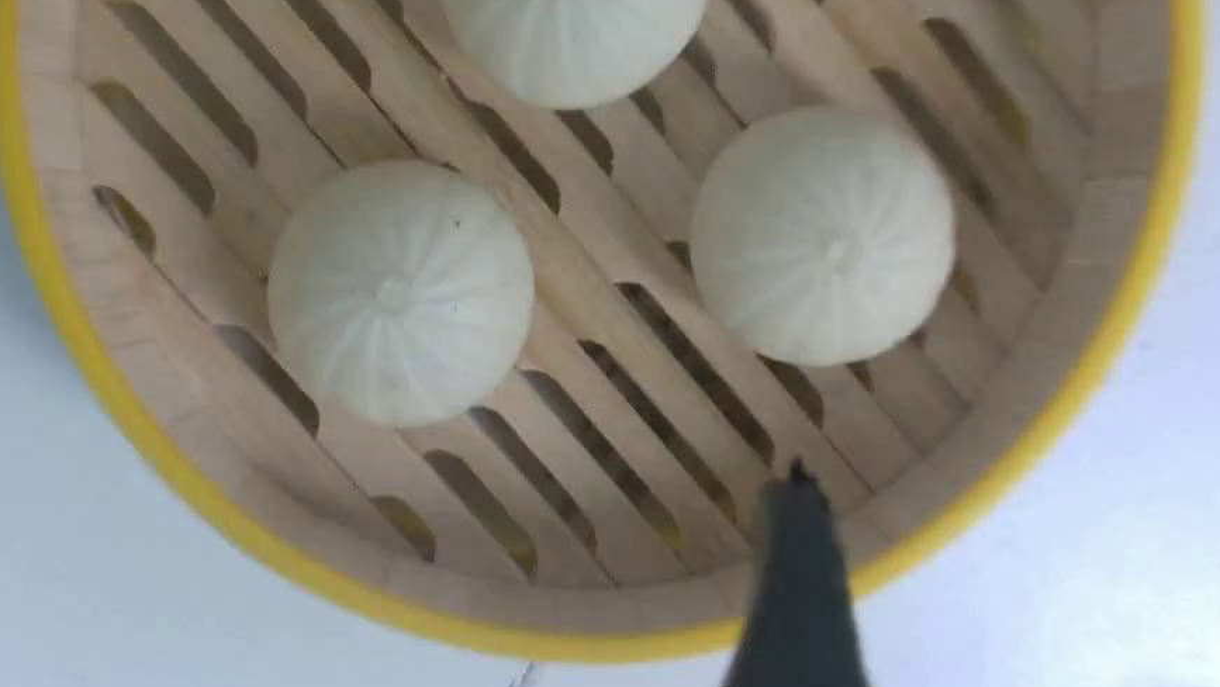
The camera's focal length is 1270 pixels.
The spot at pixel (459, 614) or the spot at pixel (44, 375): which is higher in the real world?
spot at pixel (459, 614)
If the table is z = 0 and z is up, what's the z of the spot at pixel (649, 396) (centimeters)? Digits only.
2.6
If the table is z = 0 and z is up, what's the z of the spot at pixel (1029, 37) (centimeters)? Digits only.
3.0
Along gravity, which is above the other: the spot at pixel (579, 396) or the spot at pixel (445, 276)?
spot at pixel (445, 276)
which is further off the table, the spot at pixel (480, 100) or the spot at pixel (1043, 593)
spot at pixel (480, 100)
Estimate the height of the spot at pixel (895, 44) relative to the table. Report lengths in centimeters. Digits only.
2.8
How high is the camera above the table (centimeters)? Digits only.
29.7
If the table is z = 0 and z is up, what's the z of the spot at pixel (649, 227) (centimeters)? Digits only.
2.6
